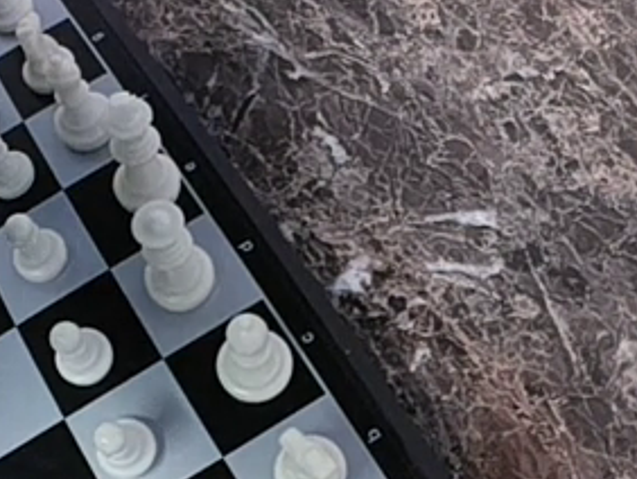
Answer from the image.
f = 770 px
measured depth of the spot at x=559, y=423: 21.5 centimetres.
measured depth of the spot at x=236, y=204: 22.3 centimetres.
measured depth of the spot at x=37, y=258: 20.9 centimetres.
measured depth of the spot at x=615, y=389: 22.0 centimetres.
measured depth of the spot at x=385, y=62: 26.6 centimetres.
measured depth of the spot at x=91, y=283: 21.2 centimetres.
